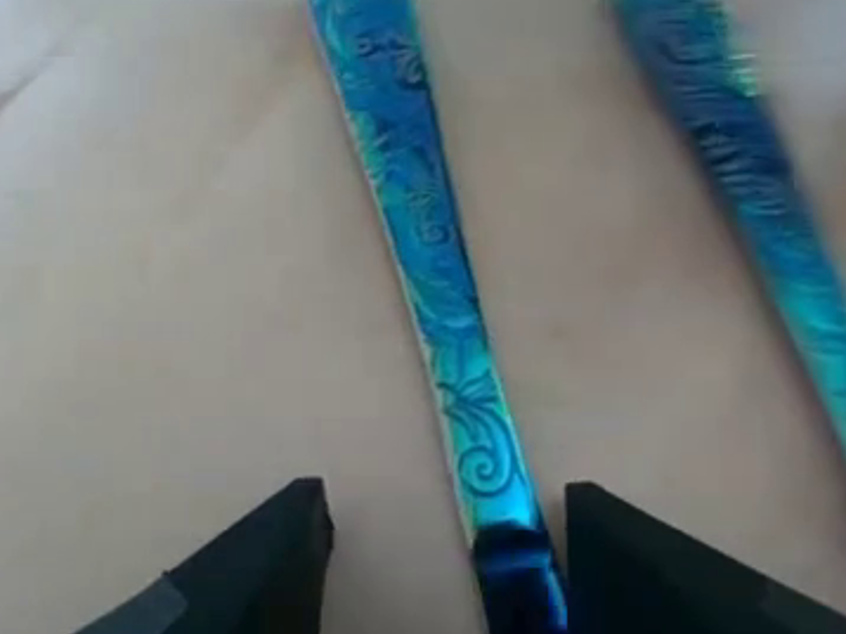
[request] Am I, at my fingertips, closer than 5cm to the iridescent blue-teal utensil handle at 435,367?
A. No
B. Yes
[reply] B. Yes
